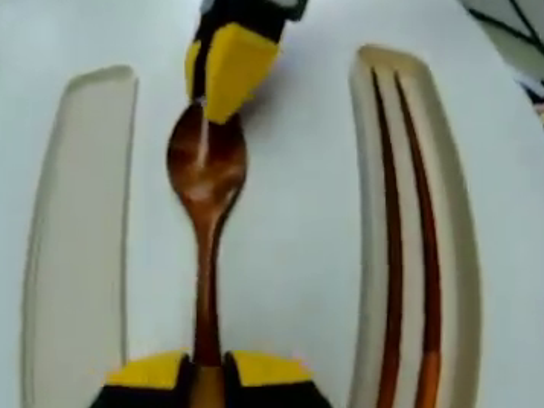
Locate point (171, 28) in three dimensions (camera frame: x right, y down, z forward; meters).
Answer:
(-0.076, -0.145, 0.223)

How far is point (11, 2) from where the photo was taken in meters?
0.306

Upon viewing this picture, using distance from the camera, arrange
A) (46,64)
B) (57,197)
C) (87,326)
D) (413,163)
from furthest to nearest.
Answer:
(46,64)
(413,163)
(57,197)
(87,326)

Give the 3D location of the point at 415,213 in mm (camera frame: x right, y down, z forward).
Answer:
(74, 5, 153)

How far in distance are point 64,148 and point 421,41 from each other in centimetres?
29.1

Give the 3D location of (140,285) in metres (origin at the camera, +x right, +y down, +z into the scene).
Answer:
(-0.057, 0.036, 0.128)

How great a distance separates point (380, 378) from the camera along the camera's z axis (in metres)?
0.116

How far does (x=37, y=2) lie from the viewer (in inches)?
11.20

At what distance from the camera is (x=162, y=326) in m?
0.121

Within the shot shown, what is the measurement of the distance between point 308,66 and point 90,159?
5.96 inches

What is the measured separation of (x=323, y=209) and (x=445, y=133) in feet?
0.297

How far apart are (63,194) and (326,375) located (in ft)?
0.524

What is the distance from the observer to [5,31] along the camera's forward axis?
0.252 m

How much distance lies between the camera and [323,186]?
0.517ft

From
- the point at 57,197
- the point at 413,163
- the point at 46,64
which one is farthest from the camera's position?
the point at 46,64

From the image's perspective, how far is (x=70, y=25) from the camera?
9.33 inches

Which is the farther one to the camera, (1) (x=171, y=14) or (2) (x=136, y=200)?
(1) (x=171, y=14)

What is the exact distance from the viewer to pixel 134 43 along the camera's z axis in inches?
8.41

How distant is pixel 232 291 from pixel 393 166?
0.106m

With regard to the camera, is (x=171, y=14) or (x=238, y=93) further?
(x=171, y=14)

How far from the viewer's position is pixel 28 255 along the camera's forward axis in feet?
0.418

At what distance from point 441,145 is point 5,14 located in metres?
0.552

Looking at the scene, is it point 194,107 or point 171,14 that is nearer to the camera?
point 194,107
